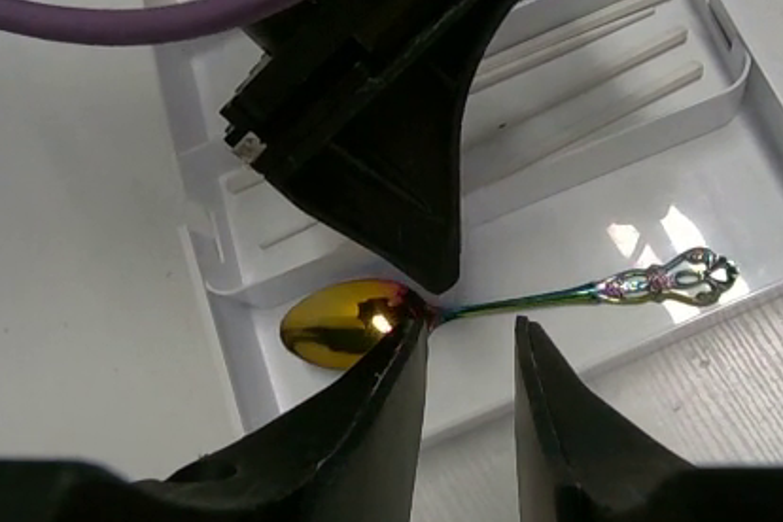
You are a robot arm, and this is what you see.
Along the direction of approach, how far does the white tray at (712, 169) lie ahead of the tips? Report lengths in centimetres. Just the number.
16.3
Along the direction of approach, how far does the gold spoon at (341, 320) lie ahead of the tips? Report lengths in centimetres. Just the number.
10.5
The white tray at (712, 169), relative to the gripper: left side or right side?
right
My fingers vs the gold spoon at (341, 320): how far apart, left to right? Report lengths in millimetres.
65 left
